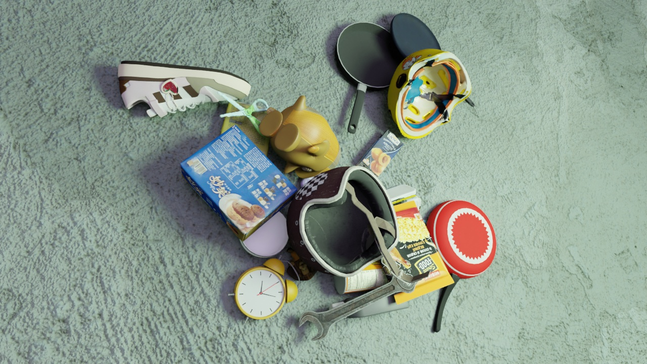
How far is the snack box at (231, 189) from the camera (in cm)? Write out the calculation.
Edges: (207, 144), (273, 215)
Real size across the line of sight ≈ 21.2 cm
Size in pixels = sqrt((273 - 207)^2 + (215 - 144)^2) = 97 px
Focal length ≈ 460 px
Depth = focal length * real size / size in pixels = 460 * 21.2 / 97 = 100.5 cm
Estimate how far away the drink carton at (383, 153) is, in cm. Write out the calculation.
Edges: (395, 136), (368, 169)
Real size across the line of sight ≈ 11.2 cm
Size in pixels = sqrt((395 - 368)^2 + (169 - 136)^2) = 43 px
Depth = focal length * real size / size in pixels = 460 * 11.2 / 43 = 119.8 cm
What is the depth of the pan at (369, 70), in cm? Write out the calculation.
Edges: (342, 30), (355, 131)
Real size across the line of sight ≈ 27.7 cm
Size in pixels = sqrt((355 - 342)^2 + (131 - 30)^2) = 102 px
Depth = focal length * real size / size in pixels = 460 * 27.7 / 102 = 124.9 cm
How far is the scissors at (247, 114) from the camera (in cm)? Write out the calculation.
Edges: (218, 93), (269, 107)
Real size across the line of sight ≈ 12.1 cm
Size in pixels = sqrt((269 - 218)^2 + (107 - 93)^2) = 53 px
Depth = focal length * real size / size in pixels = 460 * 12.1 / 53 = 105.0 cm
